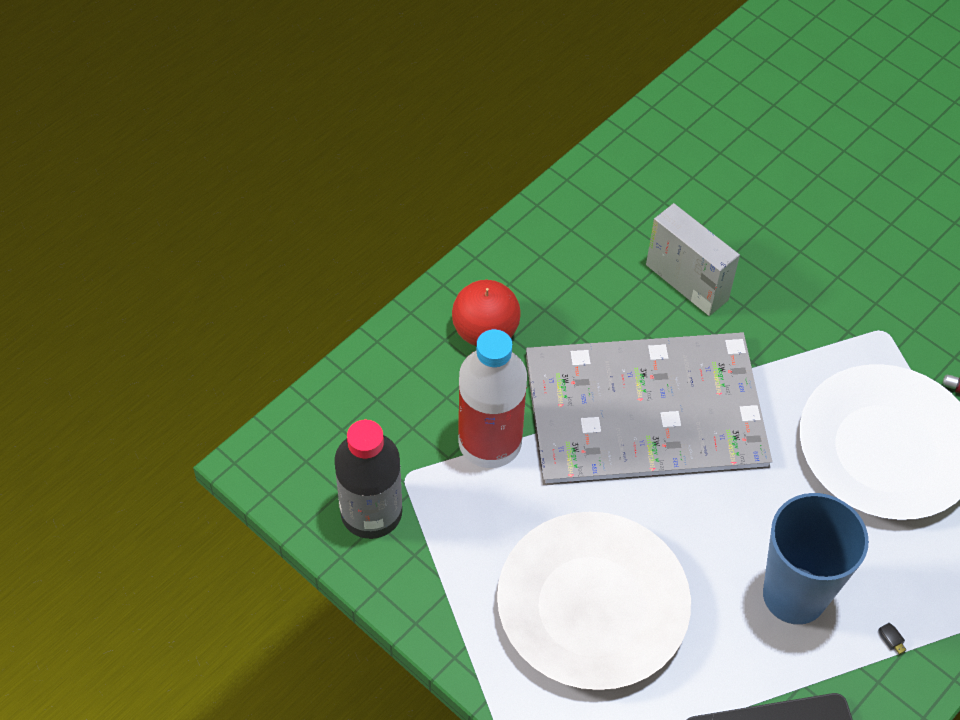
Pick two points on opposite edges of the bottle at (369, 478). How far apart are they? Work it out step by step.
Real size ≈ 5.4 cm
Opposite edges: (337, 481), (400, 477)
Size in the image = √((400 - 337)² + (481 - 477)²) = 63 px
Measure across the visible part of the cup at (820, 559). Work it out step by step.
Real size ≈ 8.0 cm
Opposite edges: (768, 553), (859, 565)
Size in the image = √((859 - 768)² + (565 - 553)²) = 92 px
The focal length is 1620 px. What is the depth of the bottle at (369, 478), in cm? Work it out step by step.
Distance from the camera = focal length · real size / size in the image = 1620 · 5.4 / 63 = 138.9 cm
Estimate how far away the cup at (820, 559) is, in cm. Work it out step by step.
Distance from the camera = focal length · real size / size in the image = 1620 · 8.0 / 92 = 140.9 cm
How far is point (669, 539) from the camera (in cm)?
144.9
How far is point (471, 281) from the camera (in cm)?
160.3
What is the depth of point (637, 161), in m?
1.691
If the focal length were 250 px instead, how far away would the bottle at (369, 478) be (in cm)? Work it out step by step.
Distance from the camera = focal length · real size / size in the image = 250 · 5.4 / 63 = 21.4 cm
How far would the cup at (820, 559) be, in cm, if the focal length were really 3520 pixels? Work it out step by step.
Distance from the camera = focal length · real size / size in the image = 3520 · 8.0 / 92 = 306.1 cm
